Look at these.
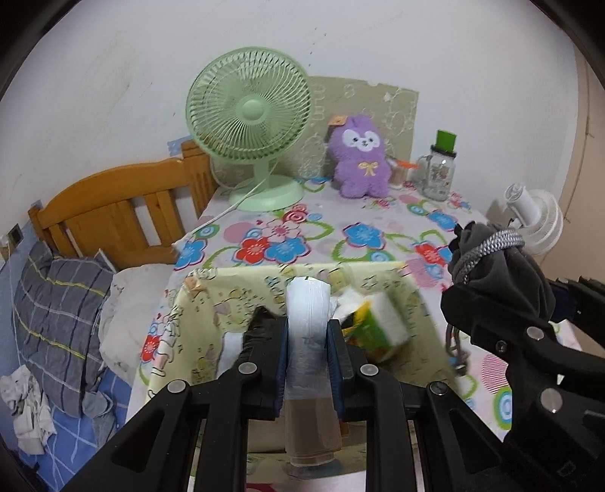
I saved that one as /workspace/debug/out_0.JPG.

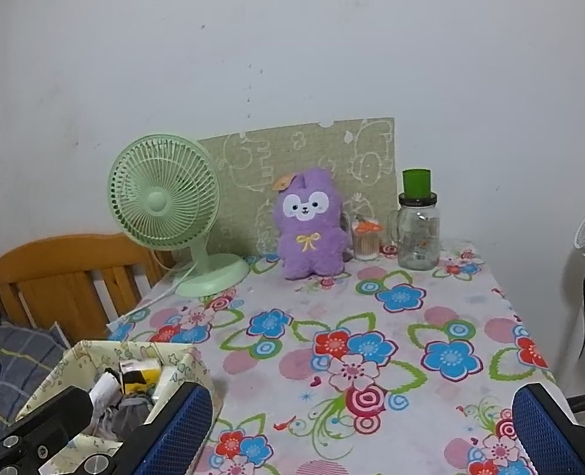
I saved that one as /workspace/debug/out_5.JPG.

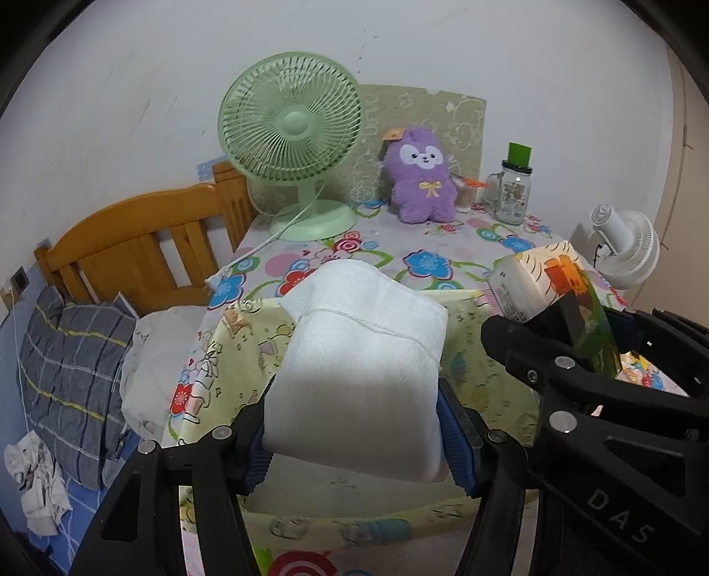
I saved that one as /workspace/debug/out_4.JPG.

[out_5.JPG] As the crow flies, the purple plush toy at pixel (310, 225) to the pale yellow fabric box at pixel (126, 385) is 452 mm.
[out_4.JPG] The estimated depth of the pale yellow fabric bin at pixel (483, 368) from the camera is 184 mm.
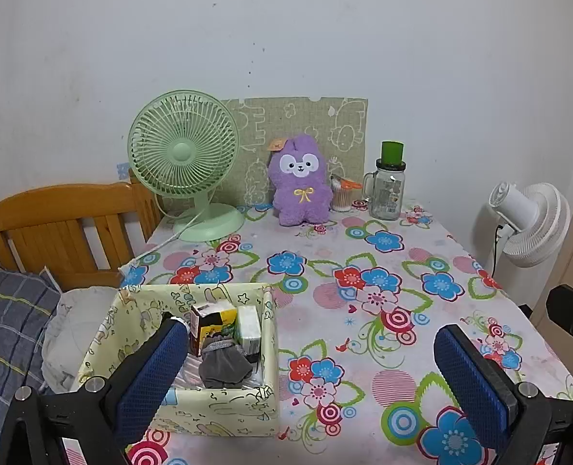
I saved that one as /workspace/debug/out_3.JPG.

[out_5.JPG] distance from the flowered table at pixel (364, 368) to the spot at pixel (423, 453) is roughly 154 mm
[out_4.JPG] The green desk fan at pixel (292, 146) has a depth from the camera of 327 mm.
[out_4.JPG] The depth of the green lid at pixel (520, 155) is 433 mm.
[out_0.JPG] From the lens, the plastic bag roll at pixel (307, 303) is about 118 mm away.
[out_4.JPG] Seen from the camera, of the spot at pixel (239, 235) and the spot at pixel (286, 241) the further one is the spot at pixel (239, 235).
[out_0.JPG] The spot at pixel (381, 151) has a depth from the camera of 490 mm.
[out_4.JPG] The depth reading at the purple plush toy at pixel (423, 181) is 479 mm.
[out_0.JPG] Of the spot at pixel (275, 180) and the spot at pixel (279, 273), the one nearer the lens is the spot at pixel (279, 273).
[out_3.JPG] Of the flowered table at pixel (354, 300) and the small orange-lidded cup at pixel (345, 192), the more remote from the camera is the small orange-lidded cup.
